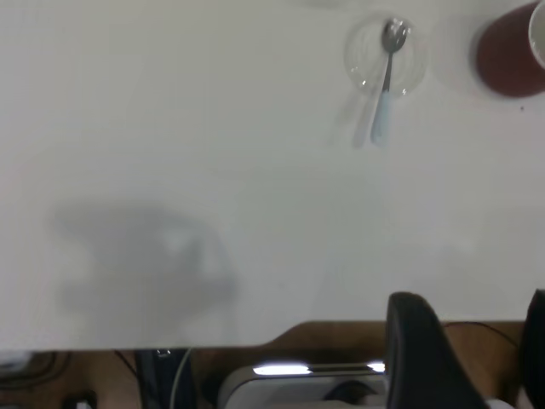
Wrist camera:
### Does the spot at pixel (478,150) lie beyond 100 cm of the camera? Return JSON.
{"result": false}

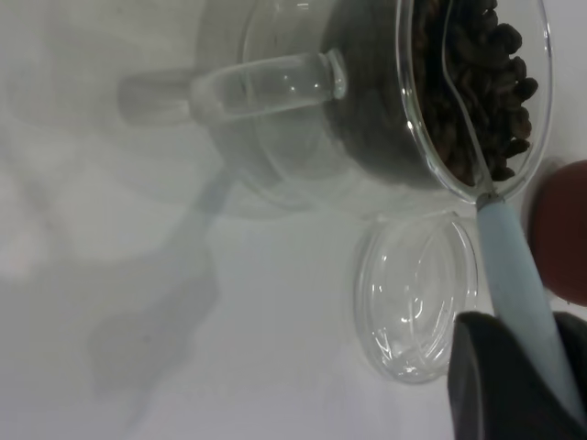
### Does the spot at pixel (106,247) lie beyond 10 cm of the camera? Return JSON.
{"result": true}

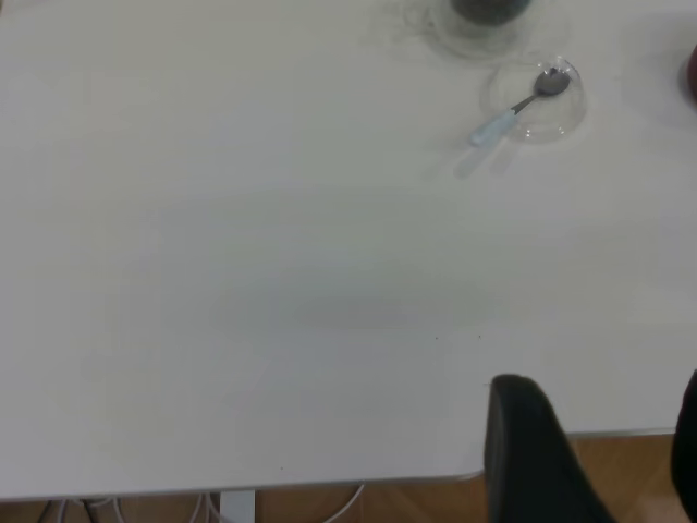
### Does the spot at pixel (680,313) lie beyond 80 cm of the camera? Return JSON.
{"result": false}

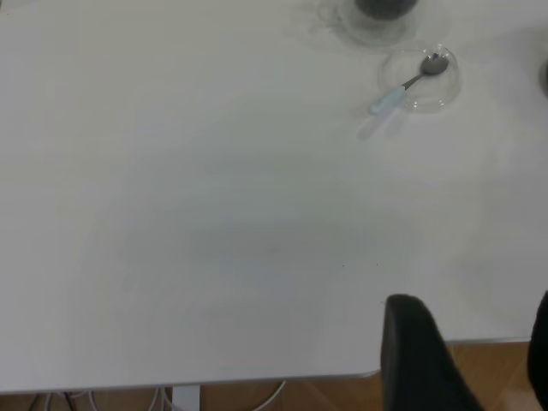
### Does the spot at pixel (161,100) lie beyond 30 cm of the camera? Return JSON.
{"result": true}

